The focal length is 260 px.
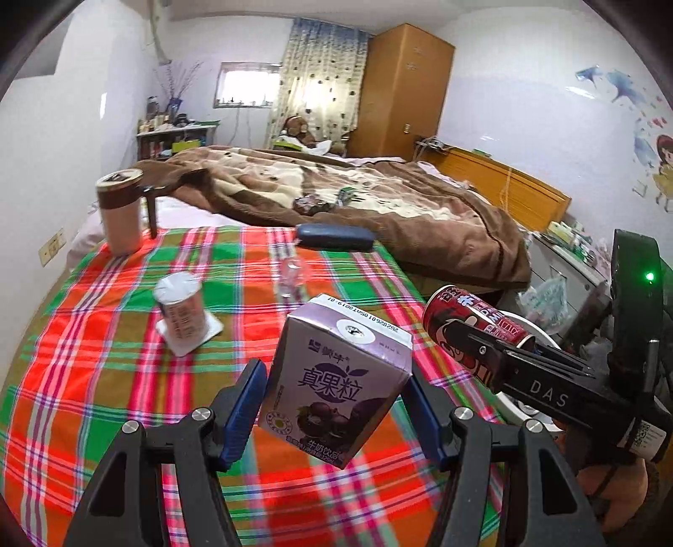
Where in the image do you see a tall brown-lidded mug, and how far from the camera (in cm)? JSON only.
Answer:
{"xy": [120, 211], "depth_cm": 28.3}

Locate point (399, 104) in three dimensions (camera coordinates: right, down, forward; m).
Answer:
(0.549, -1.598, 1.683)

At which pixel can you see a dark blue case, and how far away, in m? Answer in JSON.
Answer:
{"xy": [334, 238], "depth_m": 0.446}

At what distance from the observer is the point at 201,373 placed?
0.211 meters

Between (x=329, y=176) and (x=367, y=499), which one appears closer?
(x=367, y=499)

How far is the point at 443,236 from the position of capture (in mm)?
805

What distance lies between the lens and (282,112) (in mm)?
2075

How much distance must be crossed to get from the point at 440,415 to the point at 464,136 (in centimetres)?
228.8

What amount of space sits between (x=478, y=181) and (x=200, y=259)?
181.7cm

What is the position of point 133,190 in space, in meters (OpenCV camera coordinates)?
(-0.309, -0.160, 0.284)

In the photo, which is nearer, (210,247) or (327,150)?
(210,247)

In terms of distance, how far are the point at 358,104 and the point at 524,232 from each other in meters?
2.152

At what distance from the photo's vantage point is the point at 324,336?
9.3 centimetres

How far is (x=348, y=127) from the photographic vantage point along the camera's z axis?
2.309 metres

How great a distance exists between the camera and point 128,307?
24.5cm

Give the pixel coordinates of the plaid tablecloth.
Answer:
(105, 379)

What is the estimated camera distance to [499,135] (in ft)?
4.272

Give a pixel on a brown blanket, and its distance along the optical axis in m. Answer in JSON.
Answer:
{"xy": [378, 202], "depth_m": 1.013}

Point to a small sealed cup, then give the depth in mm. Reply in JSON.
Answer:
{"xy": [181, 307], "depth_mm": 201}

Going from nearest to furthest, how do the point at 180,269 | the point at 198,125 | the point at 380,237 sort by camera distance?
the point at 180,269 → the point at 380,237 → the point at 198,125

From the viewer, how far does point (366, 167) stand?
1.778 m

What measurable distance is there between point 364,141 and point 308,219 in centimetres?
194.9

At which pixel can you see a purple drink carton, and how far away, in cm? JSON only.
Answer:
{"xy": [336, 385], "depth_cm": 9.7}
